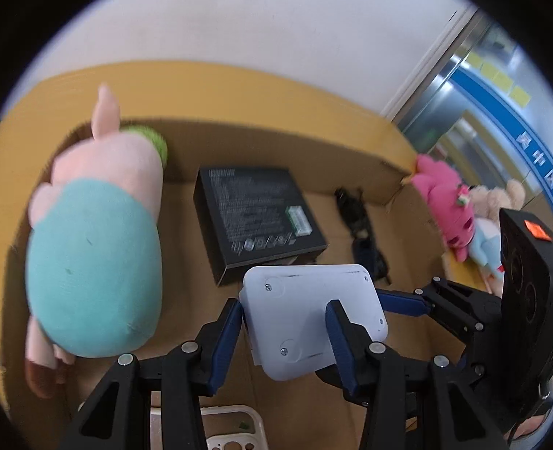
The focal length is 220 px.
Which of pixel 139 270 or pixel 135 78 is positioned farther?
pixel 135 78

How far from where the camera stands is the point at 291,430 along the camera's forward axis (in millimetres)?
130

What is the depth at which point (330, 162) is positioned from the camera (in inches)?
10.40

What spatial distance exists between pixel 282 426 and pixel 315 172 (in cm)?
27.3

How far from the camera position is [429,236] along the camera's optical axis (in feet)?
0.88

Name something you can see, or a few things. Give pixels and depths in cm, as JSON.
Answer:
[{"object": "cardboard box", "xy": [248, 142], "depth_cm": 21.5}, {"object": "black box", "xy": [256, 215], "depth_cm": 18.7}]

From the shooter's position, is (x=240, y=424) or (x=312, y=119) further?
(x=312, y=119)

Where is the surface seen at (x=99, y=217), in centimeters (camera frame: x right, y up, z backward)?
(-9.0, 0.6, -8.8)

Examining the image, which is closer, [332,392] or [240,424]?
[240,424]

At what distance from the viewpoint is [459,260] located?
39.3 cm

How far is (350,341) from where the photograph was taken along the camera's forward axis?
73 mm

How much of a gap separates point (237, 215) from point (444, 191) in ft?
1.38

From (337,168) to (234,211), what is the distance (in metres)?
0.16

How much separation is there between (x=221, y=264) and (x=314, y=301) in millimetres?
77

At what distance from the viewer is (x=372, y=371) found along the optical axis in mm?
58

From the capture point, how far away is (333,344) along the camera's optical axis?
8.6cm

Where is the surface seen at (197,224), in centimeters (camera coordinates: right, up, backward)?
(-7.8, 0.1, -21.1)

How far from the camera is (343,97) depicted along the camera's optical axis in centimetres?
71.0
